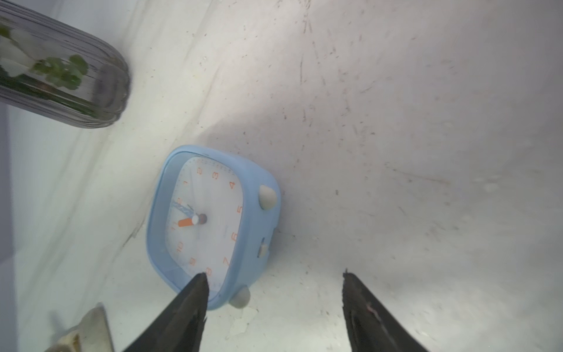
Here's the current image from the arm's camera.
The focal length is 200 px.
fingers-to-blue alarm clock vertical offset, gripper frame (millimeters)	up 5
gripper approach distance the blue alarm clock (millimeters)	43
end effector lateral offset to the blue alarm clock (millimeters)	left 42
